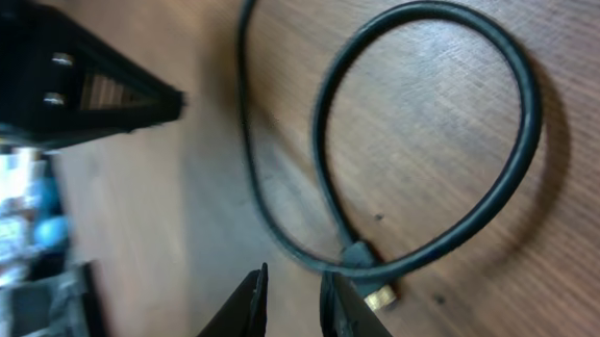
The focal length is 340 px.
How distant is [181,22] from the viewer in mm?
262

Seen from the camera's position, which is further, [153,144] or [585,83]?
[153,144]

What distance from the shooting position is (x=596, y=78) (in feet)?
0.297

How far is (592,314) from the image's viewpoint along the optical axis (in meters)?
0.091

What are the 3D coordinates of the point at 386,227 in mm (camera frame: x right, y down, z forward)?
(35, 23, 135)

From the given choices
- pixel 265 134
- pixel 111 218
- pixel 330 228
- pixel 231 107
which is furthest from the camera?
pixel 111 218

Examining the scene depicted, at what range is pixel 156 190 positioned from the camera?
29.2 centimetres

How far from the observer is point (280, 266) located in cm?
18.0

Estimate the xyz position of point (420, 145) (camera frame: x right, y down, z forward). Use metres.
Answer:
(0.045, -0.009, 0.125)

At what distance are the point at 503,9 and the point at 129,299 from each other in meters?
0.381

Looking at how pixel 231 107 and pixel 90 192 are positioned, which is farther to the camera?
pixel 90 192

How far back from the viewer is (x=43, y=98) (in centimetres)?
16.2

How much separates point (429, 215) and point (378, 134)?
38 mm

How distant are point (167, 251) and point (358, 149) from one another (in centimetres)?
20.4

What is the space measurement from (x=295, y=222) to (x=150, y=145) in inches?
7.64

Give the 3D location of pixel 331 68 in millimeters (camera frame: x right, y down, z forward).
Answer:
(14, -45, 151)

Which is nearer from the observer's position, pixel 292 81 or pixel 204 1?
pixel 292 81

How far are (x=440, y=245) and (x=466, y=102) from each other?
0.162 ft

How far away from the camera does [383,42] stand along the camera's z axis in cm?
13.6

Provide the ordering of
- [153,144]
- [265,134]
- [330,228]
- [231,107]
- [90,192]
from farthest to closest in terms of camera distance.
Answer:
[90,192]
[153,144]
[231,107]
[265,134]
[330,228]

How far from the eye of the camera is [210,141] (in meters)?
0.229

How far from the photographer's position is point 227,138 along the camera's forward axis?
216 mm

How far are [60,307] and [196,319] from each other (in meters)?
0.307
